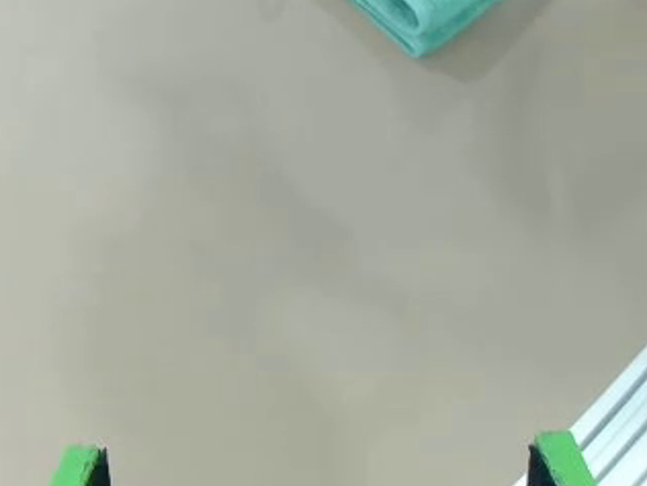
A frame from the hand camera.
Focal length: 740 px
Q: Find how much deeper the point at <643, 431> is than the point at <582, 294> in this image. I need it in centimeters. A rough figure will do. Tell me briefly.
A: The point at <643, 431> is 11 cm farther back.
